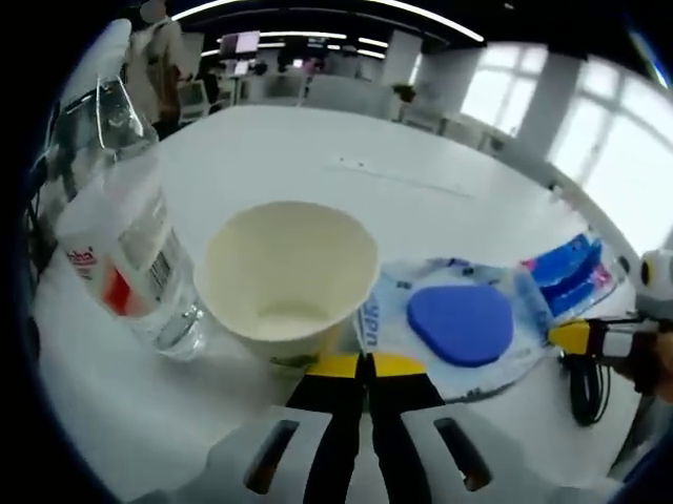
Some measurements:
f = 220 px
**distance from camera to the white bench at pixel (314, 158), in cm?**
The white bench at pixel (314, 158) sits about 34.2 cm away.

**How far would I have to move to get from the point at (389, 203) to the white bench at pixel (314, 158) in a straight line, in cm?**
Looks like 16.0 cm.

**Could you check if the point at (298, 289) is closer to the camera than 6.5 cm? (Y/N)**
N

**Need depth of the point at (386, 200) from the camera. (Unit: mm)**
It's roughly 288 mm from the lens.

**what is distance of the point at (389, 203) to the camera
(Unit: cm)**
Roughly 28.3 cm from the viewpoint.

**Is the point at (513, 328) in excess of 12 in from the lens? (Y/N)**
N

